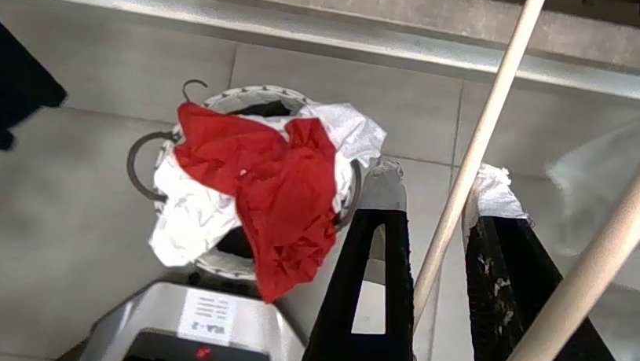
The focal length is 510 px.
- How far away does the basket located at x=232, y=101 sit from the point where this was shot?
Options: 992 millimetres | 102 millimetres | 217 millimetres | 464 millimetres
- 992 millimetres
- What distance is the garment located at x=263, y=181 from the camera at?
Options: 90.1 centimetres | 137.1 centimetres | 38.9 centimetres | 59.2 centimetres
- 90.1 centimetres
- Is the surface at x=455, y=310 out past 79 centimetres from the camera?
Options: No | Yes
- Yes
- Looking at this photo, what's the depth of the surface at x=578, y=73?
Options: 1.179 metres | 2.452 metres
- 1.179 metres
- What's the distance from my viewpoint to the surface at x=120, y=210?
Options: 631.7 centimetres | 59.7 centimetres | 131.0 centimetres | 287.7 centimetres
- 131.0 centimetres
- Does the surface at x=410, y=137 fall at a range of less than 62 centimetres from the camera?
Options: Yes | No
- No
